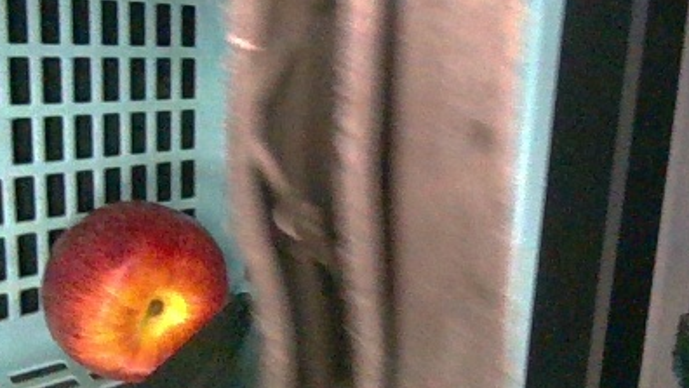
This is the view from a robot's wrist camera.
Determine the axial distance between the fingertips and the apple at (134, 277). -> Around 15.8 centimetres.
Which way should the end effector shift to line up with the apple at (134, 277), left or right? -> Left.
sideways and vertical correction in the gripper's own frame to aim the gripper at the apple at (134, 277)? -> 12.6 centimetres left; 12.2 centimetres down.
